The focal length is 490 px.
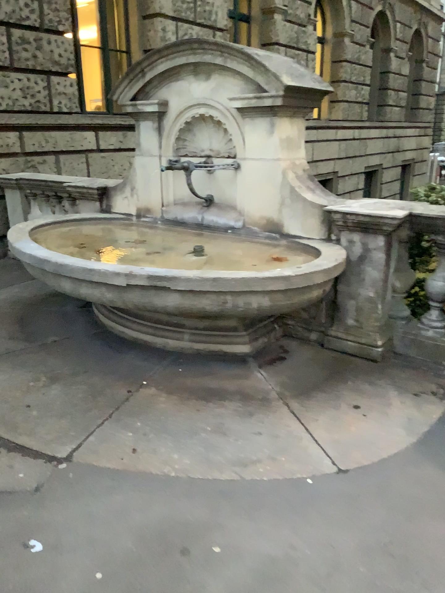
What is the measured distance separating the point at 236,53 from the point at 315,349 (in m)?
2.23

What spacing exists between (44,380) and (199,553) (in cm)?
177

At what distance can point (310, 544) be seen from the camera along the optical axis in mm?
1934

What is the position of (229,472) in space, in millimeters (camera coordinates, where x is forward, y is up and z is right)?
(2361, -880, 38)

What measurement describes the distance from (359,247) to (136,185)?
2239 mm

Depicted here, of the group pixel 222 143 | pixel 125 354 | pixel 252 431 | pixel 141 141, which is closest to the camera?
pixel 252 431

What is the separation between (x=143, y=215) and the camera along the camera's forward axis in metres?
4.61

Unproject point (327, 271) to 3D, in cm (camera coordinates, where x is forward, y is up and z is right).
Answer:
(296, 11, 64)

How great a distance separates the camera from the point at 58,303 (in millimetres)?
4609

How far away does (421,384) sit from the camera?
124 inches

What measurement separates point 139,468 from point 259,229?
2.14 meters

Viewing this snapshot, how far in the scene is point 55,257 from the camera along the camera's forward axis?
10.6ft

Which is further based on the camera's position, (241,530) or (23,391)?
(23,391)

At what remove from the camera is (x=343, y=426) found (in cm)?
272

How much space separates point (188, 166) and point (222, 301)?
1.71 metres

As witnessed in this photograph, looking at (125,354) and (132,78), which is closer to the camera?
(125,354)

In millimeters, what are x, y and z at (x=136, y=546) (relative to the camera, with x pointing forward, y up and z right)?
(1924, -1009, -333)

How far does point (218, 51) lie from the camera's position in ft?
11.9

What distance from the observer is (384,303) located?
11.3 feet

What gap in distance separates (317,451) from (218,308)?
96cm

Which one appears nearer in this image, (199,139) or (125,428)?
(125,428)

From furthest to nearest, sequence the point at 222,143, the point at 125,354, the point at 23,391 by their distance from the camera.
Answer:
the point at 222,143, the point at 125,354, the point at 23,391

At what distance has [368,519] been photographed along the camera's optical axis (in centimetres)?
206
